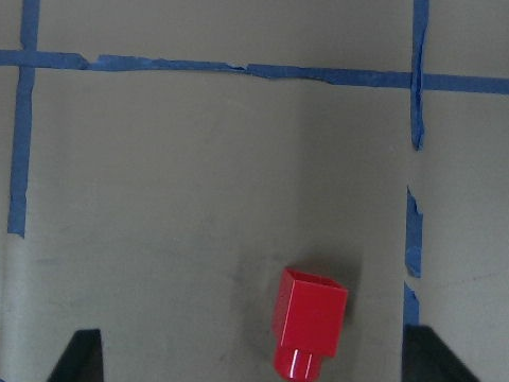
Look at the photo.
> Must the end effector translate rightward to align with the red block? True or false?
True.
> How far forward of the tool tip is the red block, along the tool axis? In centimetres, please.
Approximately 10.3cm.
